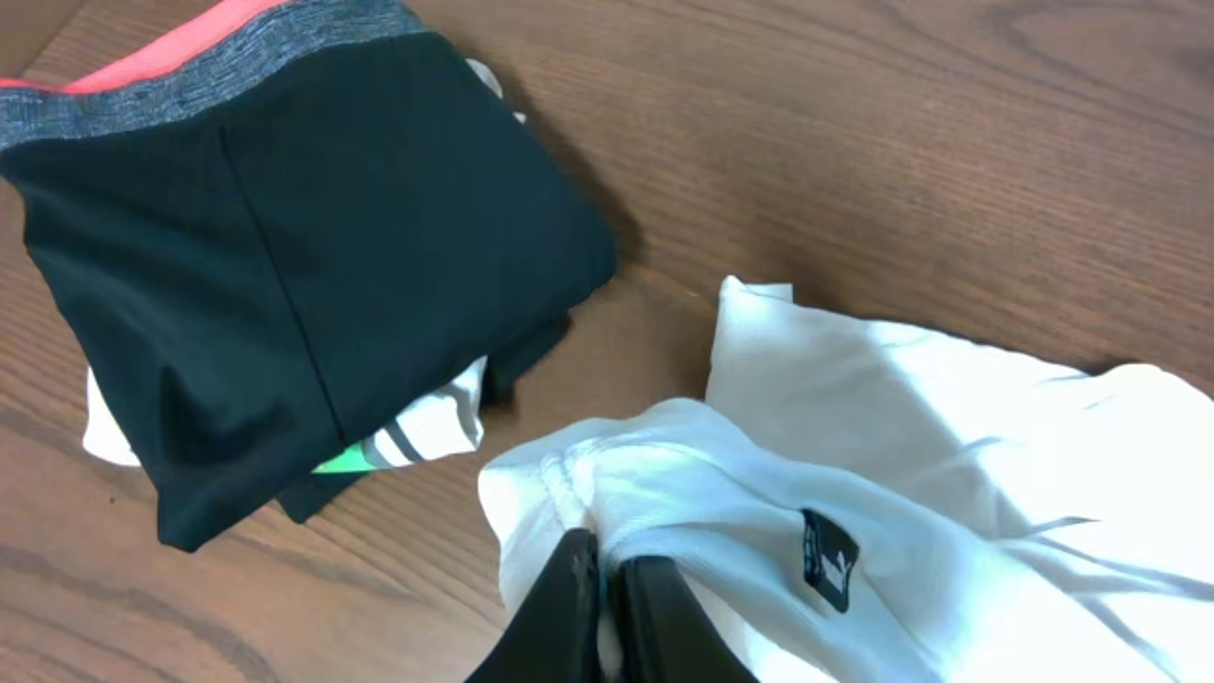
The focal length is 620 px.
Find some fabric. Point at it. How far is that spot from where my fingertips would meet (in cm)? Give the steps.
Where the fingertips would meet: pixel (605, 560), depth ≈ 9.5 cm
Fabric: pixel (313, 230), depth ≈ 23.5 cm
Ahead = object depth - fingertip depth = 23.5 - 9.5 = 14.0 cm
Right of the fingertips ≈ -11.3 cm
Down from the fingertips ≈ -7.7 cm
Distance = sqrt(ahead^2 + right^2 + down^2) = sqrt(14.0^2 + (-11.3)^2 + (-7.7)^2) = 19.6 cm
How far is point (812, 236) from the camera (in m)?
0.335
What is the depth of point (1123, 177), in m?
0.334
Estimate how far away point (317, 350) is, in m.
0.215
